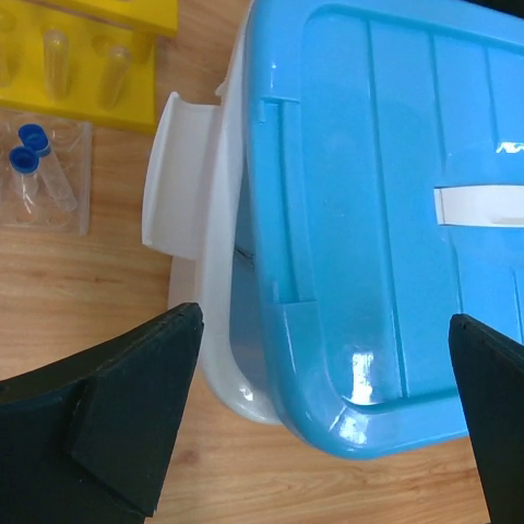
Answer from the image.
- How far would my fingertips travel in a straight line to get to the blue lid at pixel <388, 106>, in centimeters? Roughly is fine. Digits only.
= 13
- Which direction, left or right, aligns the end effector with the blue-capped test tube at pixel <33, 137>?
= left
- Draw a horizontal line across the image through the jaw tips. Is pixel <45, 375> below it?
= yes
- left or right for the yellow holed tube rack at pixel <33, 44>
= left
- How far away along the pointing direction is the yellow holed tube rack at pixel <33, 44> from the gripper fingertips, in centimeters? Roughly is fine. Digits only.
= 22
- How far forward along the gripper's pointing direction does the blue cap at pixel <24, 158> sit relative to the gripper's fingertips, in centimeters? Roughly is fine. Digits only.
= 11
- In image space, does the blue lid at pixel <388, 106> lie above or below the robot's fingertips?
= above
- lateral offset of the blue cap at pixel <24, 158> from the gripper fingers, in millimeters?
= 168 to the left
